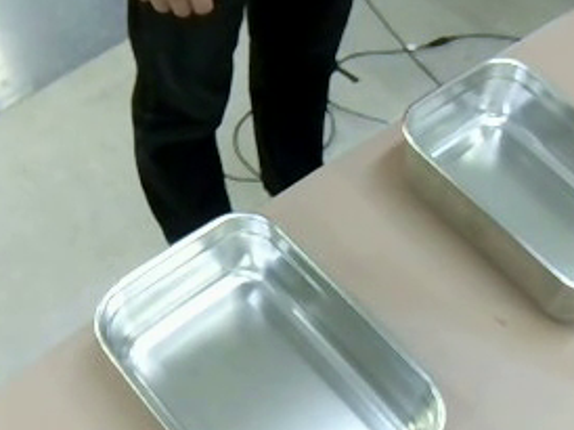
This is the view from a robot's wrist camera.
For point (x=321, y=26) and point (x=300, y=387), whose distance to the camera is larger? Looks like point (x=321, y=26).
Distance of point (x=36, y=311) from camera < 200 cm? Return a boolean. true
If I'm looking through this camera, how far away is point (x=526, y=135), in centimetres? Its depth is about 56.2 cm.
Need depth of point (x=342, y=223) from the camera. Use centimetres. 52.3 cm.
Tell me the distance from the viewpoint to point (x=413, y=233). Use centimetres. Close to 52.0 cm.
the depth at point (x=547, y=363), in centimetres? Its depth is about 46.5 cm.
